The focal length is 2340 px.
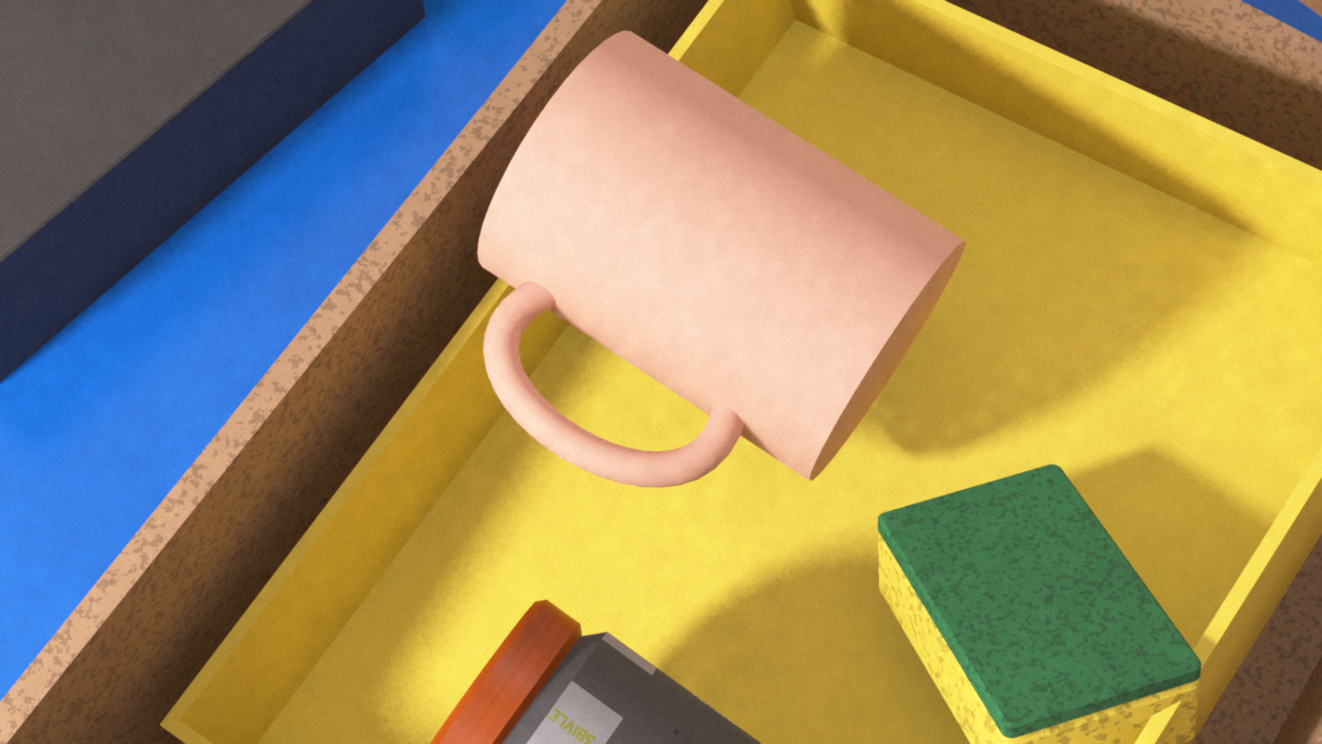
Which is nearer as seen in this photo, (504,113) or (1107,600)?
(1107,600)

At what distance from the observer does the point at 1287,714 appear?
28.88 inches

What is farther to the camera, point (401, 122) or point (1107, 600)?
point (401, 122)

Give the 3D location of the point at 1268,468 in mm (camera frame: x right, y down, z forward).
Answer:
(175, 28, 672)

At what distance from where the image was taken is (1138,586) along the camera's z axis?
2.030 ft

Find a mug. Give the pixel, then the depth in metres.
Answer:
(703, 266), 0.628 metres

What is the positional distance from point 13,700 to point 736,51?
0.304 metres

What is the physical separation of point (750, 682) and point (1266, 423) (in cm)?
16.7

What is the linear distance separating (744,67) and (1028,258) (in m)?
0.115

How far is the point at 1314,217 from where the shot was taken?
674 mm

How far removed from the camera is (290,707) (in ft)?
2.309

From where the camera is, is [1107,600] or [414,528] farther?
[414,528]

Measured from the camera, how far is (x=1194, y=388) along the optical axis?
2.256ft

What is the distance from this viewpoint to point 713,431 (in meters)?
0.642

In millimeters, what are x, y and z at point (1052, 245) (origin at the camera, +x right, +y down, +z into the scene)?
(120, -39, 718)

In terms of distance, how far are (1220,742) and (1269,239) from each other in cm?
15.8

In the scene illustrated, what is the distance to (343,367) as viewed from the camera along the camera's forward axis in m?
0.675

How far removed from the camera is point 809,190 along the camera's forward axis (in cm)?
63.5
